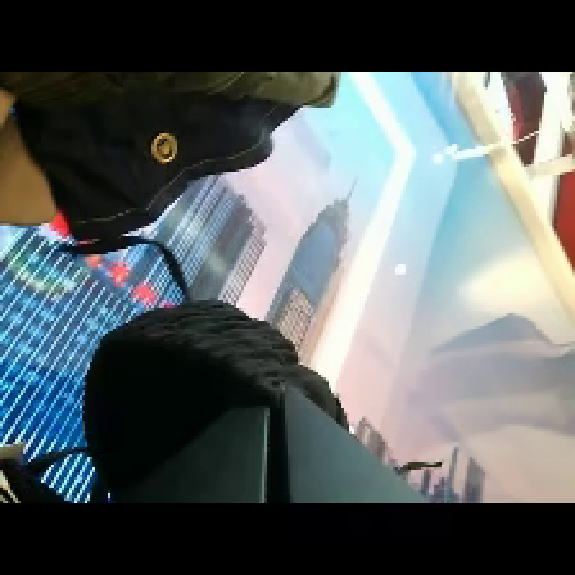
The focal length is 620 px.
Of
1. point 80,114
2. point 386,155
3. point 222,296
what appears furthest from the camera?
point 386,155

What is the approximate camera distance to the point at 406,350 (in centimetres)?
68.7

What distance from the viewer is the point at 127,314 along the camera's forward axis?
0.422 metres

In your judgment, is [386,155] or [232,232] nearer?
[232,232]

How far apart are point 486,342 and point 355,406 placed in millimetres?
320

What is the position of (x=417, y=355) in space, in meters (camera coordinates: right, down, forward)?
(0.169, 0.066, 0.700)

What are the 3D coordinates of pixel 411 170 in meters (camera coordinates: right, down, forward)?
(0.177, -0.157, 0.760)

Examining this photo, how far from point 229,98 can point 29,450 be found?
25.8cm

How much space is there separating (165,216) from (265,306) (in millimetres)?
121

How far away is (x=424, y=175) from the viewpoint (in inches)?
30.84

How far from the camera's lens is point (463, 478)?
28.72 inches

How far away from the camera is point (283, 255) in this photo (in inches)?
21.95

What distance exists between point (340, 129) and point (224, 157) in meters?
0.253

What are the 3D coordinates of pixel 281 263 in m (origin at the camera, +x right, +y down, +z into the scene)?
(0.012, -0.031, 0.553)

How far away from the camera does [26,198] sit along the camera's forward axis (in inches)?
13.46

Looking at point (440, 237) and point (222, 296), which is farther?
point (440, 237)

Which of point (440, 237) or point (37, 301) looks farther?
point (440, 237)

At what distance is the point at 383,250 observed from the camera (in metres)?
0.683

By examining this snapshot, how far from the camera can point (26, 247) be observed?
1.248 feet

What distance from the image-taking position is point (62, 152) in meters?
0.336

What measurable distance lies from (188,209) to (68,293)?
0.129 m

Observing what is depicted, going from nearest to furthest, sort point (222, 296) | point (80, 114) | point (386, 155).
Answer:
point (80, 114)
point (222, 296)
point (386, 155)

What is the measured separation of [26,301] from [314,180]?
12.81 inches
